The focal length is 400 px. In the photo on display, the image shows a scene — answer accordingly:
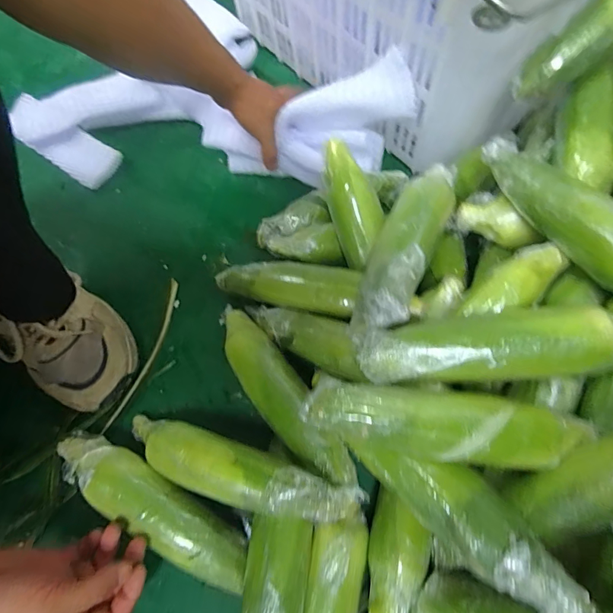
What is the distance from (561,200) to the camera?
354 millimetres

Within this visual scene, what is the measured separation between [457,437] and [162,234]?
456 millimetres

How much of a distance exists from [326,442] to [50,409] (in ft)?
1.100

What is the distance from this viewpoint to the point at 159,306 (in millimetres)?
520

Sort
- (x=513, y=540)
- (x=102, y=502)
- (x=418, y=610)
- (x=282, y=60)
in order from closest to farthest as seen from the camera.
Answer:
(x=513, y=540), (x=418, y=610), (x=102, y=502), (x=282, y=60)

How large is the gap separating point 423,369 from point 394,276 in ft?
0.305

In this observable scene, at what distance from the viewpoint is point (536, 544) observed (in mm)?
282

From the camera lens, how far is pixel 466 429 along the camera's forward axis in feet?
0.983

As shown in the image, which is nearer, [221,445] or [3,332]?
[221,445]

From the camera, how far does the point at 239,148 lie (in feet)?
1.894

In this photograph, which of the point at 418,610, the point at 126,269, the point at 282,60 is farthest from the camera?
the point at 282,60

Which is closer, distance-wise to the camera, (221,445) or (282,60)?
(221,445)

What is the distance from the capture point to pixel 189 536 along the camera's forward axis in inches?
14.48

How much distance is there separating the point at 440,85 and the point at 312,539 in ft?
1.679

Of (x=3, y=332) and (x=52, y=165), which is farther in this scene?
(x=52, y=165)

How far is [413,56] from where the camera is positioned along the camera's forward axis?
458 mm

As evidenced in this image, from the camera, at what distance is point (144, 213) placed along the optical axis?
57.6 centimetres

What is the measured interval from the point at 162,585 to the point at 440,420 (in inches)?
12.75

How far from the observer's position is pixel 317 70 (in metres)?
0.632

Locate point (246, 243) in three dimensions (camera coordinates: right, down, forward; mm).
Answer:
(-84, -88, 557)

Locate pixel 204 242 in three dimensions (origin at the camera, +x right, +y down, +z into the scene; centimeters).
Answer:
(-14.3, -9.0, 55.8)

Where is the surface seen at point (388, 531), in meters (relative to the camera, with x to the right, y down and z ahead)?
(0.075, 0.207, 0.366)

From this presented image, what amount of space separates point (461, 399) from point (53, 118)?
70.3 centimetres
